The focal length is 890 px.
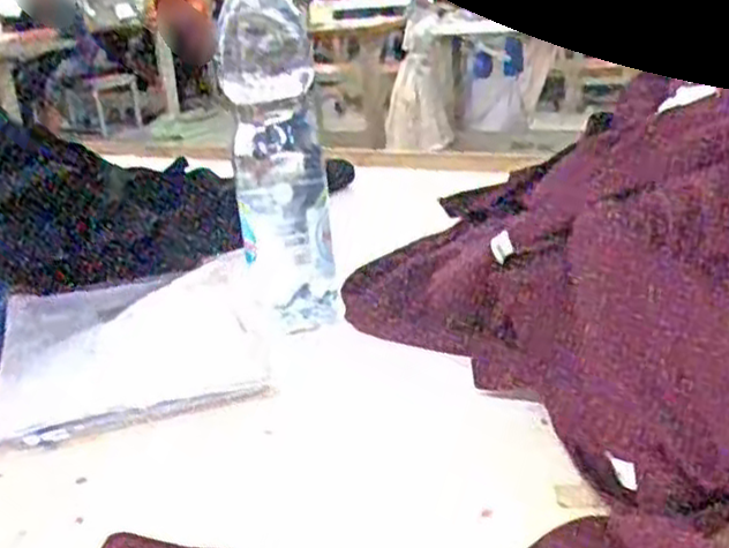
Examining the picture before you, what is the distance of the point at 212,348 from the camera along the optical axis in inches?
30.49

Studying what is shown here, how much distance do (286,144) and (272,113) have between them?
3.3 centimetres

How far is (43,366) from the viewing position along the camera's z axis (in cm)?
75.4

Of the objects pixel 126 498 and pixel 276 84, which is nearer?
pixel 126 498

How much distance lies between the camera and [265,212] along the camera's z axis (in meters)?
0.806

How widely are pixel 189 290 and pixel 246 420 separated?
26.1 cm

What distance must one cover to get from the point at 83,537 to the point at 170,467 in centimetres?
8.6

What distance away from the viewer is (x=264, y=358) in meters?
0.767

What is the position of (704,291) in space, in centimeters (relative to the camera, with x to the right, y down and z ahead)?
(21.1, 1.1, 56.6)

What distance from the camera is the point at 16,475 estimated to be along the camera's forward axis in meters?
0.626

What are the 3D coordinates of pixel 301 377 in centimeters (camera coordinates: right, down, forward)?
(-5.2, 8.5, 73.1)

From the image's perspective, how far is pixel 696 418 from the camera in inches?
20.61

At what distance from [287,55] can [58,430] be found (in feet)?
1.198

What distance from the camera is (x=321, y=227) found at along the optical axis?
2.699 ft

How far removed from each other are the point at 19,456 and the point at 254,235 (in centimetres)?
28.7

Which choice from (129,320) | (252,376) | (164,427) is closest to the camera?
(164,427)

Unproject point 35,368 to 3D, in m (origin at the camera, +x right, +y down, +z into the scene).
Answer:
(-0.282, 0.081, 0.753)

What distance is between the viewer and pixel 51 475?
0.617 m

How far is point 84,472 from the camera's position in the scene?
2.038ft

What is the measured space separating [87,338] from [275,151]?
0.790 ft

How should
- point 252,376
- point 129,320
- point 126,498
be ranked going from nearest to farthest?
point 126,498 < point 252,376 < point 129,320

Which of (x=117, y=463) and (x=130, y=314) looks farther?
(x=130, y=314)
